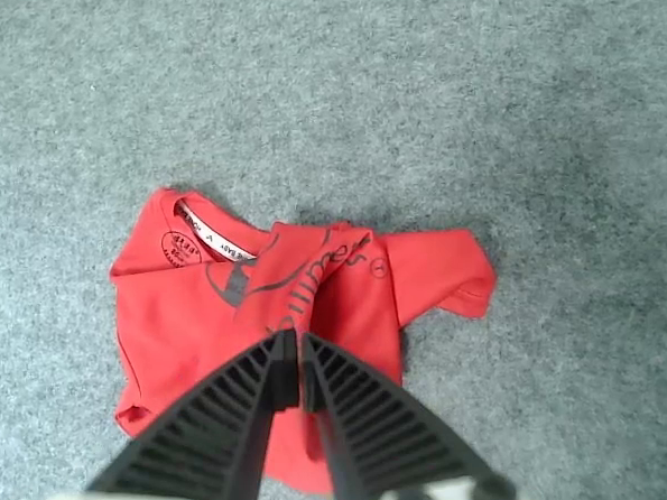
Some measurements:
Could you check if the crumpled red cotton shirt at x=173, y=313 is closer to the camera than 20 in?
yep
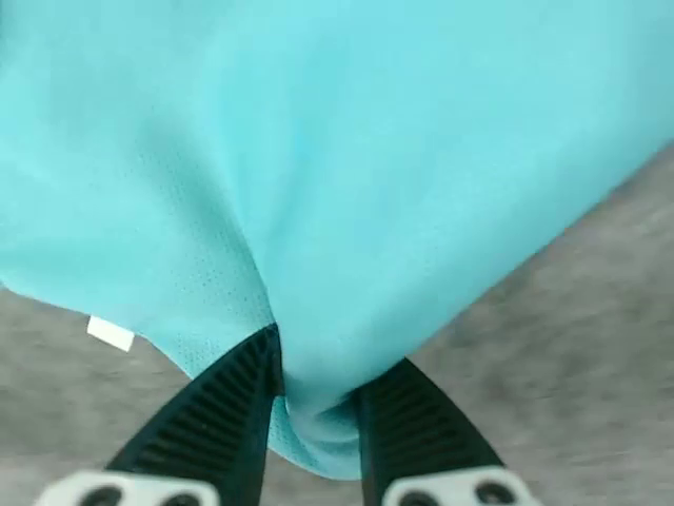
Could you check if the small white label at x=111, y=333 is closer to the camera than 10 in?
yep
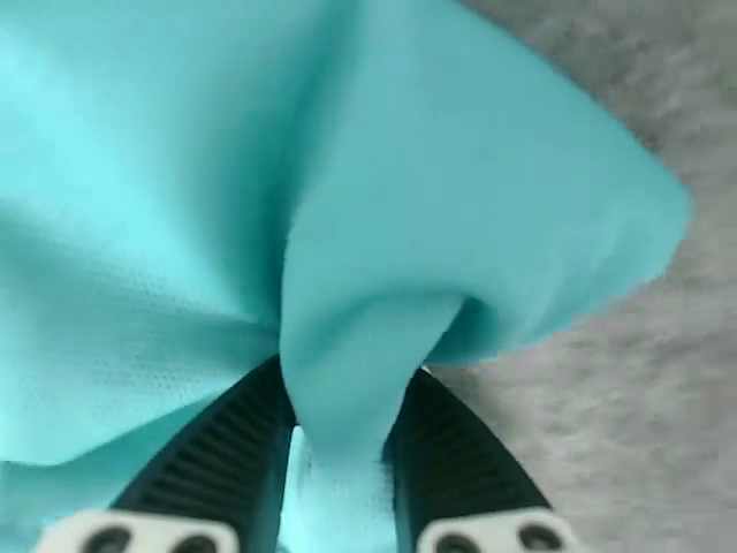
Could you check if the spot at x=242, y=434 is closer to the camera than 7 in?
yep
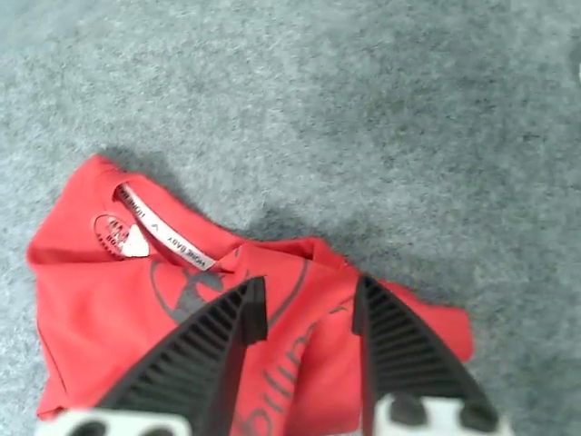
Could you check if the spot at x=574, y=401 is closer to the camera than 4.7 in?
nope
